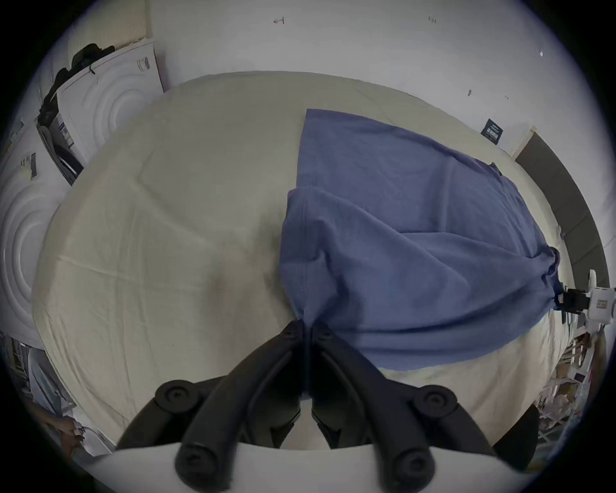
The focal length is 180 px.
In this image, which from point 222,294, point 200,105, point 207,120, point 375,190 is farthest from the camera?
point 200,105

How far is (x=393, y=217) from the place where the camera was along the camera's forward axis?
7.75 inches

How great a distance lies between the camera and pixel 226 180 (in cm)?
18.1

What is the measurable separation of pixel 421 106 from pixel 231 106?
69.8 cm

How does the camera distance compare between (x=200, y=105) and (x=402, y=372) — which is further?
(x=200, y=105)

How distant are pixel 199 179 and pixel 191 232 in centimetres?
7.2

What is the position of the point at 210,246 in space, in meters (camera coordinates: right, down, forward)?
(-0.090, -0.001, 0.152)

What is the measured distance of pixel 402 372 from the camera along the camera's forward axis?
151mm

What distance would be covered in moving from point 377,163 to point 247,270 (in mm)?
211

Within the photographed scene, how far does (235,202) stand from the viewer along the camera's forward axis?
0.170m

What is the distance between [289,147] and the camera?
0.214 metres

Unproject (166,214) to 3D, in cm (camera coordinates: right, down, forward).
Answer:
(-15.6, -3.6, 15.9)

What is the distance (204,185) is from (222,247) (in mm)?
84

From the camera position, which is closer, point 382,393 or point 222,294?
point 382,393

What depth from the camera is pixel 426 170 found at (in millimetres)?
231

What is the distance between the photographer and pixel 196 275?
14.1 cm

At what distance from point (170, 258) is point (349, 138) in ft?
0.897

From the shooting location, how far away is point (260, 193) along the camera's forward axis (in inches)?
6.96

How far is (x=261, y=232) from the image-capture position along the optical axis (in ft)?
0.522

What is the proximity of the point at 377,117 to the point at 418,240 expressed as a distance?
286 millimetres

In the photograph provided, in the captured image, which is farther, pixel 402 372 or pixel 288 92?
pixel 288 92

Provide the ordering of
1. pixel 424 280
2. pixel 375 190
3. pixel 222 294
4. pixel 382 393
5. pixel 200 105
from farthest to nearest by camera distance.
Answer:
pixel 200 105, pixel 375 190, pixel 424 280, pixel 222 294, pixel 382 393

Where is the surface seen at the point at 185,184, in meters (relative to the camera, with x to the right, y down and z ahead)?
(-0.146, -0.075, 0.176)
